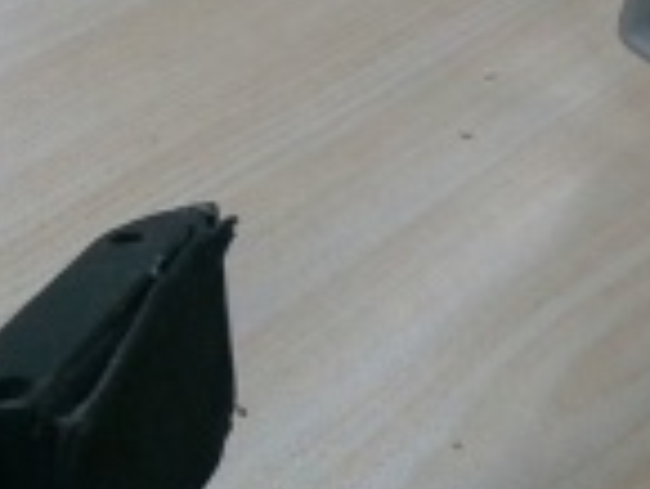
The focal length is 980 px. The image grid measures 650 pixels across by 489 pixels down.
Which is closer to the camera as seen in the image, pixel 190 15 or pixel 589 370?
pixel 589 370

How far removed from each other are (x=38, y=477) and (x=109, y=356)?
1.1 centimetres

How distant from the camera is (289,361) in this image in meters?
0.163

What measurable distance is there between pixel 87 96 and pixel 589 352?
0.108 meters

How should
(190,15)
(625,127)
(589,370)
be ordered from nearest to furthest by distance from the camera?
(589,370) → (625,127) → (190,15)

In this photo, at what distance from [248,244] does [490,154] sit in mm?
49

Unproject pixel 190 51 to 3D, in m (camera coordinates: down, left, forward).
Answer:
(-0.039, 0.026, 0.204)

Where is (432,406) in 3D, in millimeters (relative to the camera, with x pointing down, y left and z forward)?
(26, -18, 156)

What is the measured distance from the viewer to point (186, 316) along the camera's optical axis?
90 mm

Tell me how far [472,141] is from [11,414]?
132 millimetres

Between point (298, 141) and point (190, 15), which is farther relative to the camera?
point (190, 15)

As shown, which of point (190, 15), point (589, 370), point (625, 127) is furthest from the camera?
point (190, 15)

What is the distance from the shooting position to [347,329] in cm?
16.5

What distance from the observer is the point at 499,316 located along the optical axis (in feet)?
0.540

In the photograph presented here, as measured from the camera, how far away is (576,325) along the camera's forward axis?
163 mm

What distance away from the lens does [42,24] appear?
0.210 m

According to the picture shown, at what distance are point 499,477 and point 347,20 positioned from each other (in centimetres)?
10.5

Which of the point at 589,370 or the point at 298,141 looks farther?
the point at 298,141

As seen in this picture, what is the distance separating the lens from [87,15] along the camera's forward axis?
0.212m

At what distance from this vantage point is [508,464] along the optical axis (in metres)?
0.150

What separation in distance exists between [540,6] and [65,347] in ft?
0.523

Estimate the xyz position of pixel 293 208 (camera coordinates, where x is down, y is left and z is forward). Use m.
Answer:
(-0.007, 0.005, 0.180)

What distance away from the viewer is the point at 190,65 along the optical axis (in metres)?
0.202
